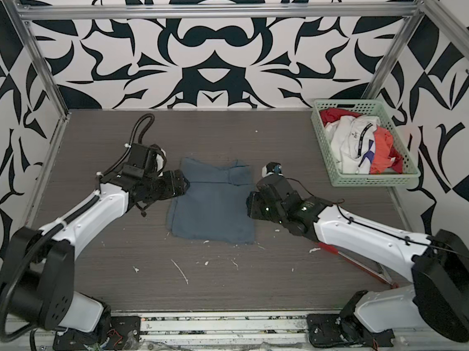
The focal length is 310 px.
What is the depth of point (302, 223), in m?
0.624
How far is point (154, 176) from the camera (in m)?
0.768
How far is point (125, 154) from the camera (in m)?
0.710
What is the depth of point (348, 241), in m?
0.554
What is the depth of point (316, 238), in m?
0.609
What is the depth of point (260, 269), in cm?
85.6
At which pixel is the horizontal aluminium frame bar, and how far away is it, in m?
(26, 11), 0.946 m
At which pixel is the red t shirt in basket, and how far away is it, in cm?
(386, 158), 99.9 cm
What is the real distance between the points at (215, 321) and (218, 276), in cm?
10.7
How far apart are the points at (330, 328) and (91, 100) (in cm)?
107.5
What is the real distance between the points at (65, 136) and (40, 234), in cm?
80.9
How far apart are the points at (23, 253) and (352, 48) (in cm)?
111.3
